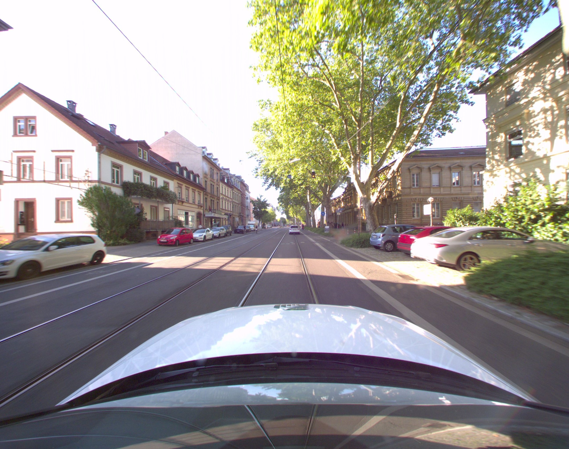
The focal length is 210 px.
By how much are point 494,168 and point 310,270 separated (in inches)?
764

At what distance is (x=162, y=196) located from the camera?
23.8 metres

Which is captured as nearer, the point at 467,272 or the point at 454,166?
the point at 467,272

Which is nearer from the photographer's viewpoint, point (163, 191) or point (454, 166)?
point (163, 191)

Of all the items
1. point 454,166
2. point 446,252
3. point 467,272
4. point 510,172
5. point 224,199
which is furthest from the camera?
point 224,199

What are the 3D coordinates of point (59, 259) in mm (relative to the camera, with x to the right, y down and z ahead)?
(-8980, 1420, 8339)

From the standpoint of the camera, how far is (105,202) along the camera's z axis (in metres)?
16.6

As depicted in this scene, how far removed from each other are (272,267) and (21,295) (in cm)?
643

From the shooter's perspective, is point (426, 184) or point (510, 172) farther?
point (426, 184)

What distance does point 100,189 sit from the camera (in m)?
17.1

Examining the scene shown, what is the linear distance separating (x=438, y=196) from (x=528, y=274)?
99.7 feet

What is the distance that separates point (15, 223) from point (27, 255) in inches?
640

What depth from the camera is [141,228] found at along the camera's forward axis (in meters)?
20.4

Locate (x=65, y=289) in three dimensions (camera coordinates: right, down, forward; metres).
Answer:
(-5.77, 1.70, 5.52)

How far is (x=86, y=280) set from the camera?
6.47 meters

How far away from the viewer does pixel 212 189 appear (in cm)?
4469

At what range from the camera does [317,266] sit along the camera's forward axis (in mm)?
7560

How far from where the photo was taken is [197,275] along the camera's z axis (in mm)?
6495

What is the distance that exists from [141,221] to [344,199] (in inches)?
1976

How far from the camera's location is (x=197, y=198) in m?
37.1

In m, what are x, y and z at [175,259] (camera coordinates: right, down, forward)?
(-5.36, 1.72, 10.13)

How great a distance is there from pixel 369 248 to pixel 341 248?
68.2 inches

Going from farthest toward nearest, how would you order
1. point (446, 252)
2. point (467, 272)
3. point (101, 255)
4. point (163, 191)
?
1. point (163, 191)
2. point (101, 255)
3. point (446, 252)
4. point (467, 272)
